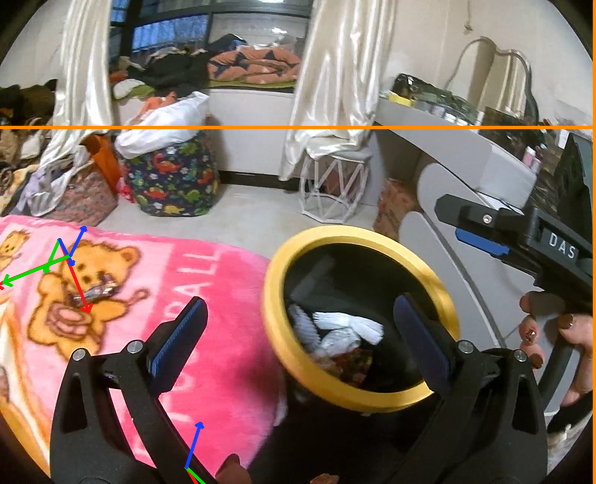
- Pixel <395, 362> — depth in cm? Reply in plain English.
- Pixel <395, 362> sits about 32.2 cm away.
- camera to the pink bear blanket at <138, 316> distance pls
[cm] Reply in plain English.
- It's about 21.1 cm away.
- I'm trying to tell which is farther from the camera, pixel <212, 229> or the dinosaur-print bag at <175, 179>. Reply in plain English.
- Pixel <212, 229>.
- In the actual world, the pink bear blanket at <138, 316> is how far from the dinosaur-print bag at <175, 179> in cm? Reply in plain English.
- Just about 90.8 cm.
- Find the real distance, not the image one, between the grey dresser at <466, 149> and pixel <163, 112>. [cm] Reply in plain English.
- I get 113.4 cm.
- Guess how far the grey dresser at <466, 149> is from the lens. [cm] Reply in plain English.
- About 47.8 cm.
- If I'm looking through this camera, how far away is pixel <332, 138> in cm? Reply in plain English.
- 110.7 cm.
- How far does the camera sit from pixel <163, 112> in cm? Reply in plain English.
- 76.9 cm.
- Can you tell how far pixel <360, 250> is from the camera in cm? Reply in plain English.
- Roughly 36.0 cm from the viewpoint.
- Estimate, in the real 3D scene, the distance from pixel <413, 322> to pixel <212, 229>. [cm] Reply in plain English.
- That's roughly 113.8 cm.
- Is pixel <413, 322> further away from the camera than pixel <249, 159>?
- Nope.
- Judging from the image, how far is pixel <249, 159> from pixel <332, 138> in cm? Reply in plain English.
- They're about 55.5 cm apart.
